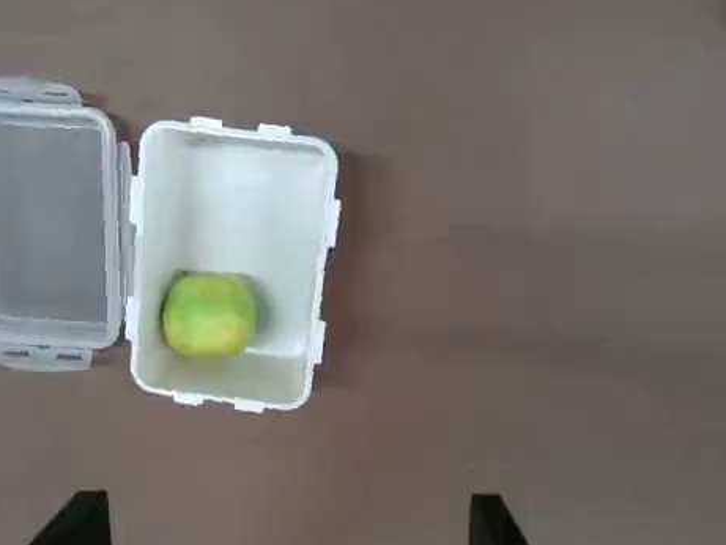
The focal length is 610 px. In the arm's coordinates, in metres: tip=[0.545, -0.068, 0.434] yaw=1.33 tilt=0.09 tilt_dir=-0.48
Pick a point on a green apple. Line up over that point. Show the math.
Green apple: at (208, 311)
Where the gripper would land: (334, 261)
Offset right in the image ≈ -0.103 m
Offset up in the image ≈ -0.030 m
Image right, in the arm's axes = (cos(yaw), sin(yaw)) = (cos(1.33), sin(1.33)) = (0.238, 0.971)
Image up, in the arm's axes = (-sin(yaw), cos(yaw)) = (-0.971, 0.238)
Move = offset right · image right + offset up · image up = -0.103 · (0.238, 0.971) + (-0.030) · (-0.971, 0.238) = (0.005, -0.107) m
New position = tip + move = (0.545, -0.068) + (0.005, -0.107) = (0.550, -0.175) m
Length of the move = √(0.005² + (-0.107)²) = 0.107 m
Lined up before moving (within 0.02 m)? 0.107 ≥ 0.02, so no
